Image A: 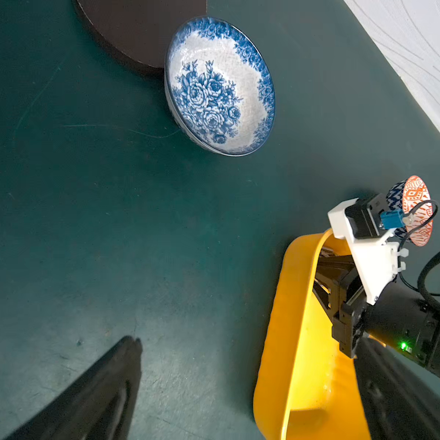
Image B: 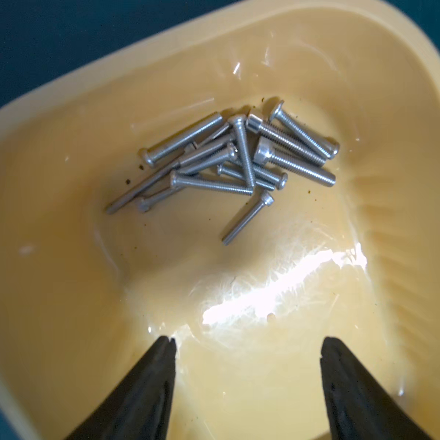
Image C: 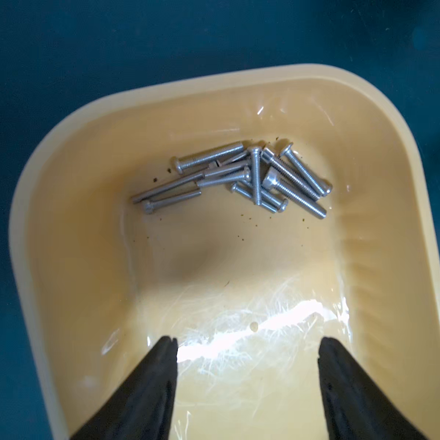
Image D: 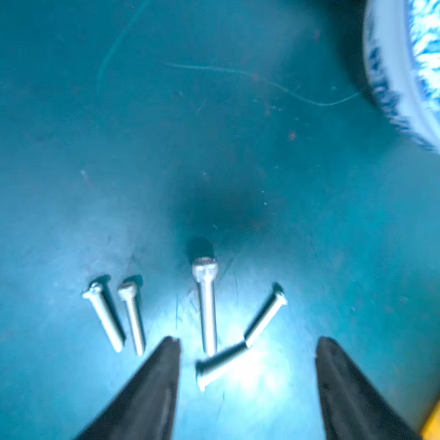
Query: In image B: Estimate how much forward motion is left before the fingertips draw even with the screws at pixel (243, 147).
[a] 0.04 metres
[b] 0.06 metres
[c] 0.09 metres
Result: b
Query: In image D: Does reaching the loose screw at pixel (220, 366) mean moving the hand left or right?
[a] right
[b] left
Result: b
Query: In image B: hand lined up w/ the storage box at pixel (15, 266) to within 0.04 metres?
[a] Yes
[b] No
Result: b
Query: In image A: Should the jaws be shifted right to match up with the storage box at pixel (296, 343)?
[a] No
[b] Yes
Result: b
